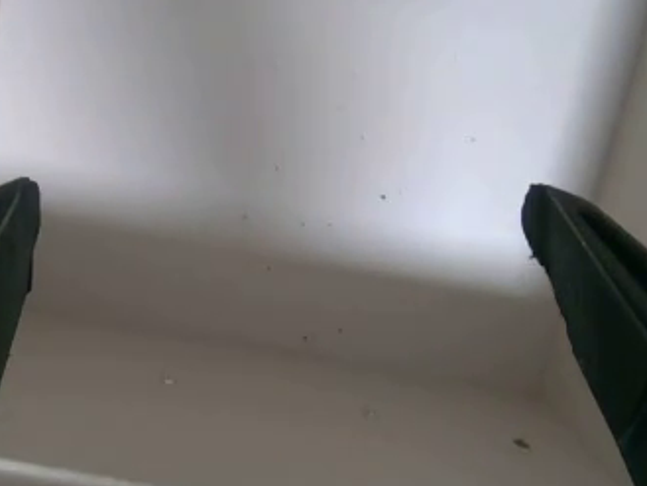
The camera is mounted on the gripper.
<question>Is the pale drawer floor at pixel [282, 337] less than 0.58 meters away from where the picture was taken?</question>
<answer>yes</answer>
<question>Estimate the real-world distance between the point at [205, 75] and the pale drawer floor at pixel [282, 337]. In m, please.</question>
<answer>0.144 meters</answer>
<question>Is the point at [630, 185] nearer than 0.4 meters to the camera or not?</question>
<answer>yes</answer>
<question>Please report the distance between the lens and the point at [382, 93]. In m, please.</question>
<answer>0.302 meters</answer>
<question>Where along the depth axis is the point at [400, 38], counting from the camera? In m, please.</question>
<answer>0.296 meters</answer>
